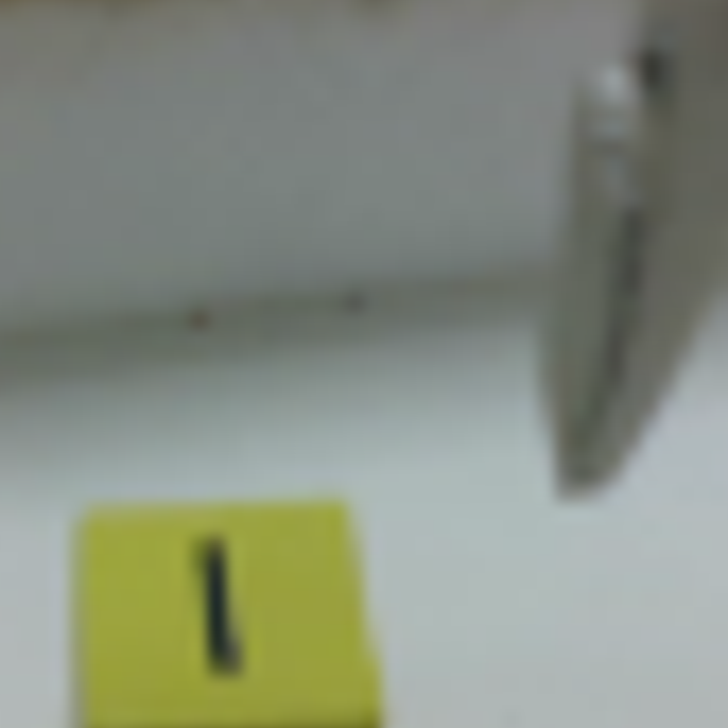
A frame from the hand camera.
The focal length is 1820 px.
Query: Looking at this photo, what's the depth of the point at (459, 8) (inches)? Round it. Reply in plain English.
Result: Measured from the camera, the point at (459, 8) is 11 inches away.
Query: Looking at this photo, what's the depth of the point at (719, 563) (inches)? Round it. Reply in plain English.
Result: Measured from the camera, the point at (719, 563) is 10 inches away.
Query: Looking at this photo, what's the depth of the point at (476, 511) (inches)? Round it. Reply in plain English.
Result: Measured from the camera, the point at (476, 511) is 10 inches away.
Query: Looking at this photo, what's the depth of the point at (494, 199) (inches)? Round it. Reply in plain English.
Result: Measured from the camera, the point at (494, 199) is 12 inches away.
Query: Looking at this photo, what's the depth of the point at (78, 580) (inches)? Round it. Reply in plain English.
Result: Measured from the camera, the point at (78, 580) is 8 inches away.
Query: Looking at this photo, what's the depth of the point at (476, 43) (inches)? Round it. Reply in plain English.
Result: Measured from the camera, the point at (476, 43) is 11 inches away.
